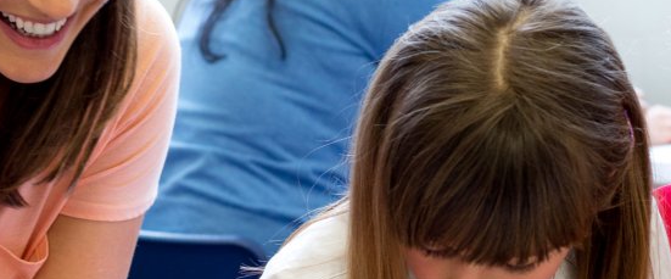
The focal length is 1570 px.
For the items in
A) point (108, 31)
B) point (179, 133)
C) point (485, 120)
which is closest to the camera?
point (485, 120)

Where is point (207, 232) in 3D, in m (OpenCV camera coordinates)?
(-0.18, 0.13, 2.17)

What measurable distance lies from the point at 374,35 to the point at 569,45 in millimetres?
1070

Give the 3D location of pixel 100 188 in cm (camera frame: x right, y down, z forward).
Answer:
(-22, 4, 144)

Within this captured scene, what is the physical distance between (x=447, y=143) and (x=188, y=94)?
117 cm

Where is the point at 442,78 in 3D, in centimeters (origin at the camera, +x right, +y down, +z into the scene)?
(8, -4, 116)

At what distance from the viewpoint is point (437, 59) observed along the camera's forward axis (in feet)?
3.87

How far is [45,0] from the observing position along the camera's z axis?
4.13 ft

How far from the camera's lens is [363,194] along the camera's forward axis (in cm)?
121

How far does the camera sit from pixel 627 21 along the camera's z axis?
11.7 ft

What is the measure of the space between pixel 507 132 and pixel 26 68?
412 mm

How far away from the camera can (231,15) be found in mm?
2259

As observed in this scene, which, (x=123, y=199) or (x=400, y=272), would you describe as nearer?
(x=400, y=272)

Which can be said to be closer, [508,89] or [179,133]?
[508,89]

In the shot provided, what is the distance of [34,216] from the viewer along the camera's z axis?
1.43 metres

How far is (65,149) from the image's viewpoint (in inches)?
53.8

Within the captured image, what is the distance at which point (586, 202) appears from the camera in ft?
3.85

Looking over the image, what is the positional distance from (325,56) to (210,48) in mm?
168

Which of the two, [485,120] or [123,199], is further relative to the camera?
[123,199]

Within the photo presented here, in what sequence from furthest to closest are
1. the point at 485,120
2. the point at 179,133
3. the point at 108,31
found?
the point at 179,133 → the point at 108,31 → the point at 485,120

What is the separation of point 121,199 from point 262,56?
0.80 meters

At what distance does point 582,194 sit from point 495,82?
0.10 meters

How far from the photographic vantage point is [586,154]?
1171mm
